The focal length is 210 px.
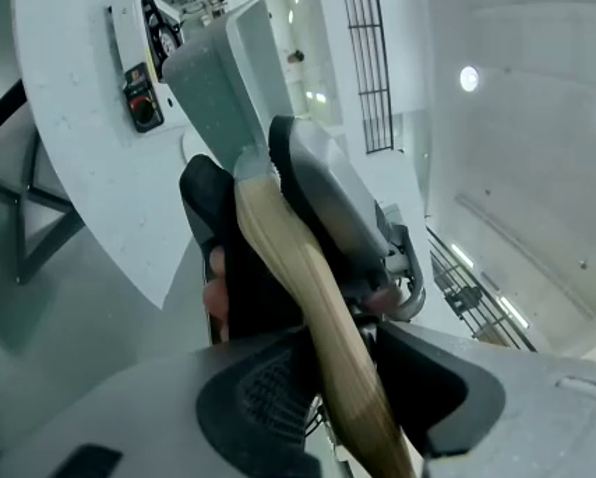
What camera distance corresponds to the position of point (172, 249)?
0.47 m

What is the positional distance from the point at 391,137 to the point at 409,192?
235.5 centimetres

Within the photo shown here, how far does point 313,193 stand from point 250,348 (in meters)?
0.07

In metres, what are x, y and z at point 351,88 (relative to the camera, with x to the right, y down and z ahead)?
(1.018, -3.266, 3.818)

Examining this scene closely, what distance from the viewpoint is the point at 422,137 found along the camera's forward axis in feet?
15.61

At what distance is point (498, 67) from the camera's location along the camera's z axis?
207.9 cm

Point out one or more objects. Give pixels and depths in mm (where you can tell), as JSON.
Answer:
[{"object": "handle", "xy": [323, 334], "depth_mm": 92}, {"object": "pan", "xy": [219, 88]}]

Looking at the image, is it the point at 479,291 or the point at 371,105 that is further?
the point at 371,105

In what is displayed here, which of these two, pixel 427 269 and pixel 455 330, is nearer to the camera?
pixel 427 269

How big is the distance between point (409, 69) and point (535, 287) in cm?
601.6

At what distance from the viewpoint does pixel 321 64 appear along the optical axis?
3867mm

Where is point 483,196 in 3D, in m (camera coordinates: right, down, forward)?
(4.445, -0.968, 3.794)

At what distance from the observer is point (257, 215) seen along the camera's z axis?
103mm

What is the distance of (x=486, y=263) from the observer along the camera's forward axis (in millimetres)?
4269

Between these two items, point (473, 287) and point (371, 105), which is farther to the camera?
point (371, 105)

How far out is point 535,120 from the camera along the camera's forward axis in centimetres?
192.3

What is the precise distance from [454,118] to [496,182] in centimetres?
190.7

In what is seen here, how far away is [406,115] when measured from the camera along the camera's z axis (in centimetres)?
433.3
